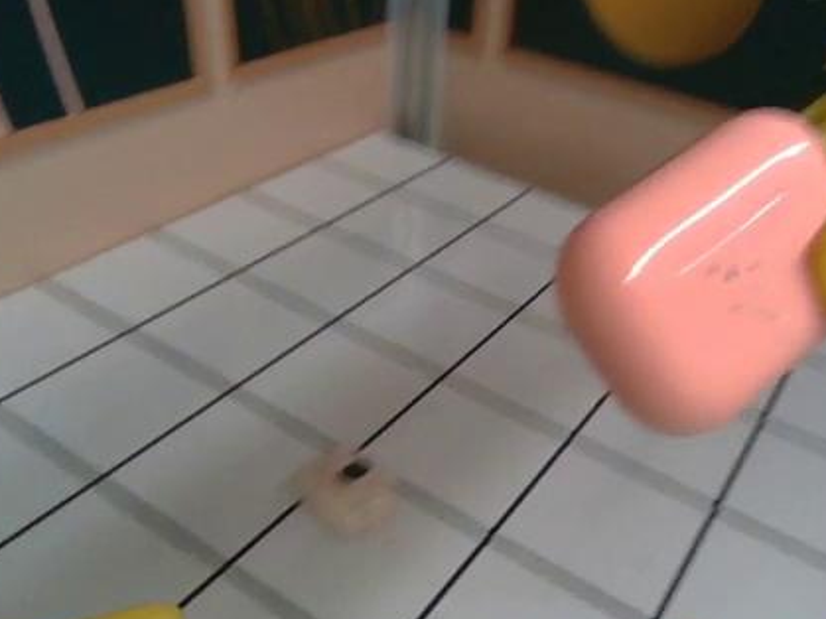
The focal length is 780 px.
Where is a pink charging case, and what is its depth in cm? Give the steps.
Pixel: (688, 298)
Opposite edges: (656, 173), (788, 370)
Apparent size = sqrt((788 - 656)^2 + (370 - 173)^2) = 237 px
Actual size ≈ 4.2 cm
Depth = focal length * actual size / apparent size = 780 * 4.2 / 237 = 13.8 cm
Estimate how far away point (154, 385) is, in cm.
50.5
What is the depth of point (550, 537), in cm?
44.3
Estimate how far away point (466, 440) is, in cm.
49.7
